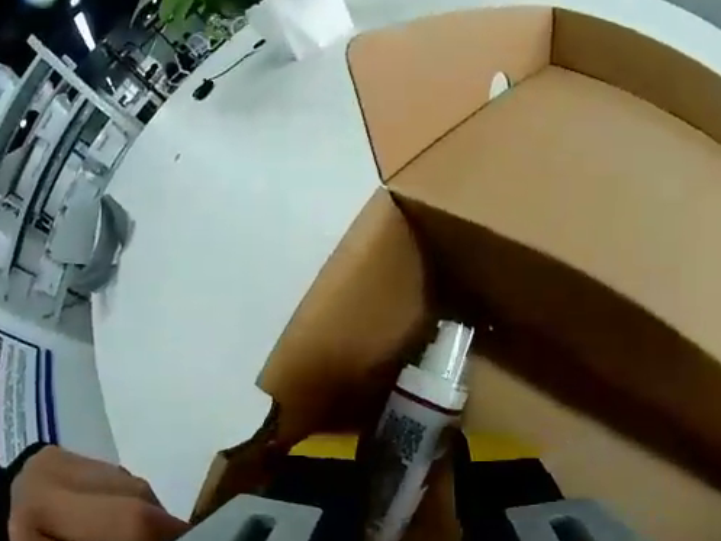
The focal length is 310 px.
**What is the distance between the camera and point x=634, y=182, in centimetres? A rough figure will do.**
From the lens, point x=634, y=182 is about 6 centimetres away.

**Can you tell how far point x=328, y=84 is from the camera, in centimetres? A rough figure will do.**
Point x=328, y=84 lies at roughly 31 centimetres from the camera.

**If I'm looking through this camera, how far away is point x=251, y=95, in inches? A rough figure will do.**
The camera is separated from point x=251, y=95 by 16 inches.

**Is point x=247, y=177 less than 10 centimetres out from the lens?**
nope

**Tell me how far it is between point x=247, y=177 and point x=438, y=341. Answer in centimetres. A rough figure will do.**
Point x=247, y=177 and point x=438, y=341 sit about 26 centimetres from each other.

